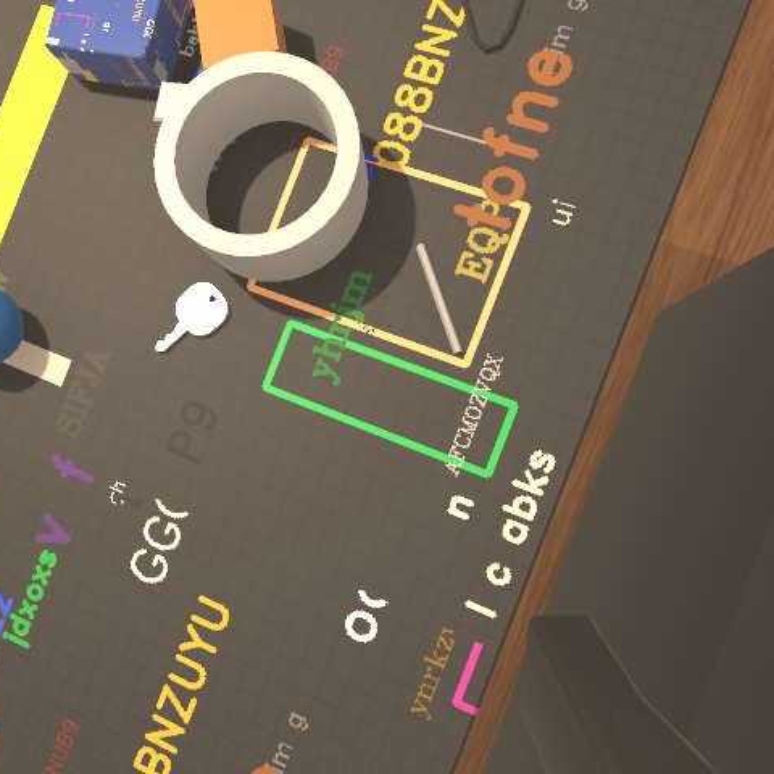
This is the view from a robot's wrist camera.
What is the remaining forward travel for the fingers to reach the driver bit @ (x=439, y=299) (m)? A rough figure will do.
Around 0.26m forward.
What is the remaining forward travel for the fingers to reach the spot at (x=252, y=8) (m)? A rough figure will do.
Around 0.29m forward.
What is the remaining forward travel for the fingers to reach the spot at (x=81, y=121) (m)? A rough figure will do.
Around 0.33m forward.
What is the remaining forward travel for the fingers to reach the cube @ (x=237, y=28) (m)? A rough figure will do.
Around 0.29m forward.
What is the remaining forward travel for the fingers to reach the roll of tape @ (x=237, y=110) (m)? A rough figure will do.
Around 0.29m forward.
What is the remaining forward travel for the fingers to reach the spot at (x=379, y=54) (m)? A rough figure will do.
Around 0.31m forward.
